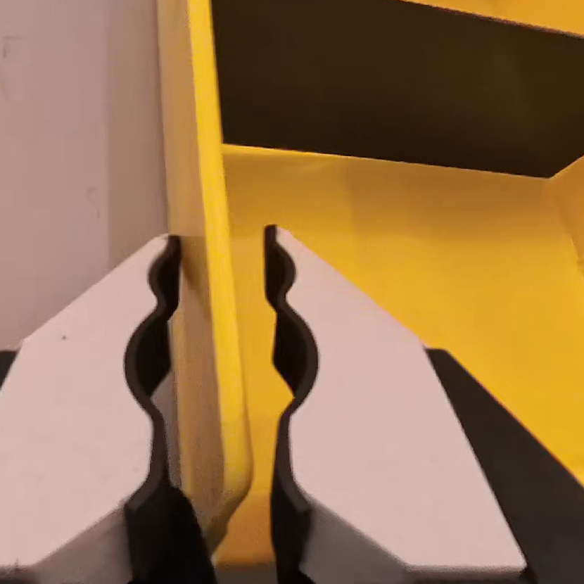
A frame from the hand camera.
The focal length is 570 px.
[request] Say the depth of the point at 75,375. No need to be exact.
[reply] approximately 3 inches
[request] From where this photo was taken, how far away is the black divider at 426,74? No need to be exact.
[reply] approximately 8 inches
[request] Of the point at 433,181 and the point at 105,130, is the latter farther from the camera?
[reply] no
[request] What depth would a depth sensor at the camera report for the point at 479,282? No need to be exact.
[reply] approximately 10 inches
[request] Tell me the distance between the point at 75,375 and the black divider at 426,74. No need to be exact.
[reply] approximately 6 inches
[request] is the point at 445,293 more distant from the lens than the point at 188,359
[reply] yes
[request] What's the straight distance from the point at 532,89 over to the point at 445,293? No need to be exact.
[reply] approximately 3 inches
